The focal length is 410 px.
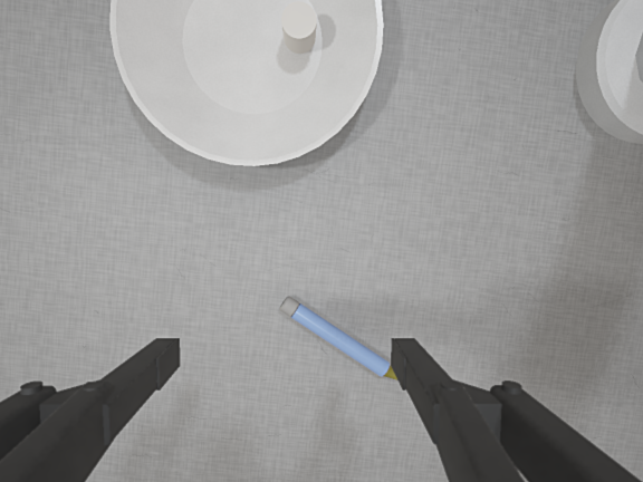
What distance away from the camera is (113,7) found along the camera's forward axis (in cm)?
20.9

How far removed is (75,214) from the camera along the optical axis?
0.791 ft

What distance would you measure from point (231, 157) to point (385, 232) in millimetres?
101

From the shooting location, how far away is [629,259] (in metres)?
0.257

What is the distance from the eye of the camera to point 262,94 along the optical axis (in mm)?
235

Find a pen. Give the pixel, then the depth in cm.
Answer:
(337, 337), 24.4 cm

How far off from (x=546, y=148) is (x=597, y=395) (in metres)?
0.163

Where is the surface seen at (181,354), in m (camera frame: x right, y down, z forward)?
(-0.088, 0.071, 0.252)

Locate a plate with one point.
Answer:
(242, 63)

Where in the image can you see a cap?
(299, 27)

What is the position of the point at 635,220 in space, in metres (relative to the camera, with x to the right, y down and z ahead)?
(0.195, -0.013, 0.255)

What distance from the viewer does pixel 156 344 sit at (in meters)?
0.137

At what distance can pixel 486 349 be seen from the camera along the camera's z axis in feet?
0.849

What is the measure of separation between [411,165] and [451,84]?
5.3cm

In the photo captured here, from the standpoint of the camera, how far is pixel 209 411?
0.256 m

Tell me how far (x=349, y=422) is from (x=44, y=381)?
7.62 inches

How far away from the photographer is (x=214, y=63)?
23.2 cm
